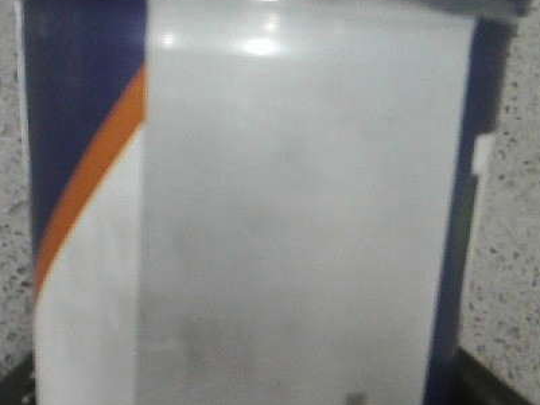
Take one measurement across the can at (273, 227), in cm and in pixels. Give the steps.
Physical size: about 5.3 cm
Opposite edges: (32, 227), (469, 227)
Apparent size = 469 - 32 = 437 px
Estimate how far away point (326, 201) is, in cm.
7.1
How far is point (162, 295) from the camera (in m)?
0.072
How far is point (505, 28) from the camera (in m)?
0.077
